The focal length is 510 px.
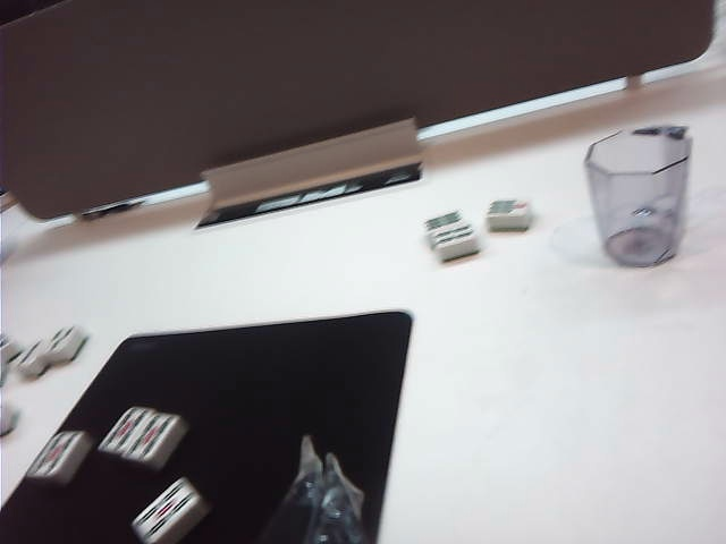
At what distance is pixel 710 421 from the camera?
33.9cm

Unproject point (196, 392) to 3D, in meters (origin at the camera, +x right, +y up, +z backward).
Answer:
(-0.171, -0.121, -0.511)

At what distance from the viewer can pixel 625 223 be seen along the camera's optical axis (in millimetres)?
444

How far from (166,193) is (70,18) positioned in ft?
1.089

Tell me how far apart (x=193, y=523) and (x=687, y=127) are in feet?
2.220

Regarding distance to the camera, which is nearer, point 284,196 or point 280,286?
point 280,286

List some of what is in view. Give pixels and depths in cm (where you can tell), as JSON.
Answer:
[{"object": "clear cup", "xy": [638, 198]}, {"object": "tiles", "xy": [60, 457], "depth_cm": 46.5}]

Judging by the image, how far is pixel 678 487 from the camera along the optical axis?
313 mm

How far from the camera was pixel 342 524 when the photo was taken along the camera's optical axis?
3.03 inches

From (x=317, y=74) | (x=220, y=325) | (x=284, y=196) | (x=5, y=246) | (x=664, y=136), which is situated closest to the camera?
(x=664, y=136)

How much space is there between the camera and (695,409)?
0.348 metres

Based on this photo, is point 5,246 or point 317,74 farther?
point 5,246

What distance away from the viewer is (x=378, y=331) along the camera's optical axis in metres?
0.502

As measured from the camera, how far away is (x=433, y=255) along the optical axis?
1.895ft

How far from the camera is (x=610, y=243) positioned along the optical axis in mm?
472

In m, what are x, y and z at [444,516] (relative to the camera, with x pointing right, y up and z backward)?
(0.049, -0.163, -0.343)

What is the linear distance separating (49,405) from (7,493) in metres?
0.109

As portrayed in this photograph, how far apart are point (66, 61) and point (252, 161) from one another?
30.5 cm
